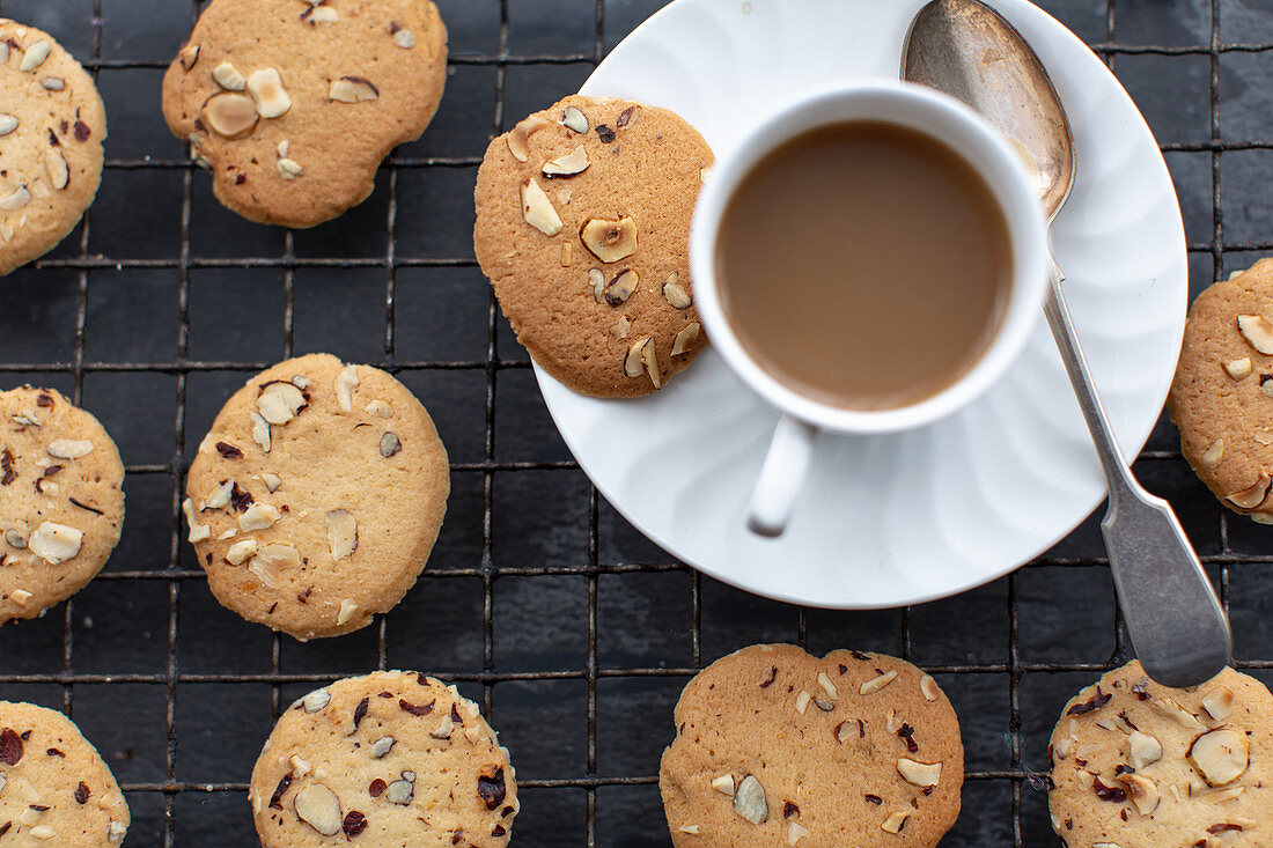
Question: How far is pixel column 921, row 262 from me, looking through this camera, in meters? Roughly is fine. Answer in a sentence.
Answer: The z-distance from the camera to pixel column 921, row 262 is 0.33 m.

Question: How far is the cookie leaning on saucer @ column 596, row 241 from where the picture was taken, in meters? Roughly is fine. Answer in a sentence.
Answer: In this image, the depth of the cookie leaning on saucer @ column 596, row 241 is roughly 0.35 m.

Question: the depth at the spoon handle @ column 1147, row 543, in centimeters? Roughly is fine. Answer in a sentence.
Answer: From where the picture was taken, the spoon handle @ column 1147, row 543 is about 35 cm away.

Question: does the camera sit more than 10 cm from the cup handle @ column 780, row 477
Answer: Yes

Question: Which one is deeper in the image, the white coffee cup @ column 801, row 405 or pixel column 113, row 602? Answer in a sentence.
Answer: Comparing how far pixel column 113, row 602 and the white coffee cup @ column 801, row 405 are from the camera, the farther is pixel column 113, row 602.

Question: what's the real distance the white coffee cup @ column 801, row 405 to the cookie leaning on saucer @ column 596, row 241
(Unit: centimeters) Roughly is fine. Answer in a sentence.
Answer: The Euclidean distance from the white coffee cup @ column 801, row 405 to the cookie leaning on saucer @ column 596, row 241 measures 7 cm.

